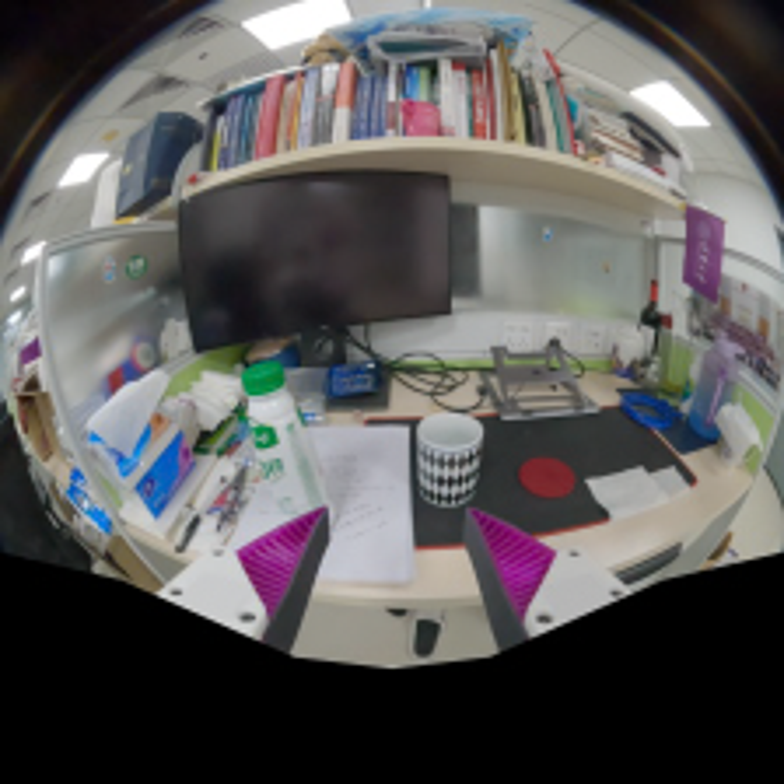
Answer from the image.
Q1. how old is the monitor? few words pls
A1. Can't tell from the photo

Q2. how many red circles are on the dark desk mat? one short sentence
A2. There is one red circle on the mat.

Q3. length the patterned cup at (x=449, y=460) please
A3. 11.6 centimetres

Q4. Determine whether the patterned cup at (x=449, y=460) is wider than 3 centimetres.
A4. yep

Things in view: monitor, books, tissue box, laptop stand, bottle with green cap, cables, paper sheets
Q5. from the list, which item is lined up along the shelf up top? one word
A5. Books

